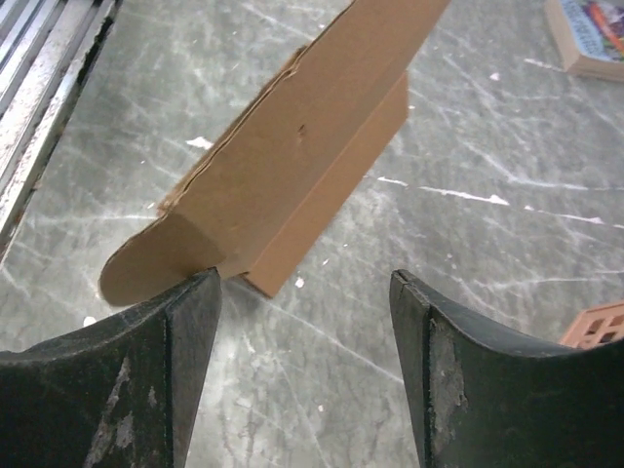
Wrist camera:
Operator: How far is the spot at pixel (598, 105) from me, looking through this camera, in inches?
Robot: About 19.3 in.
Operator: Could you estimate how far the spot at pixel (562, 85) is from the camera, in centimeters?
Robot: About 49.2 cm.
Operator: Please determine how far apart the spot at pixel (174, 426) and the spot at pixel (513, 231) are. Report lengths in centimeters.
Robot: Close to 37.3 cm.
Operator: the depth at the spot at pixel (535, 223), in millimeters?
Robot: It's roughly 396 mm from the lens.
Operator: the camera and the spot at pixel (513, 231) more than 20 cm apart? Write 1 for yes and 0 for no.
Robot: 1
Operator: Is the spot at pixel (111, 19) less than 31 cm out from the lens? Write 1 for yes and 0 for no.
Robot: 0
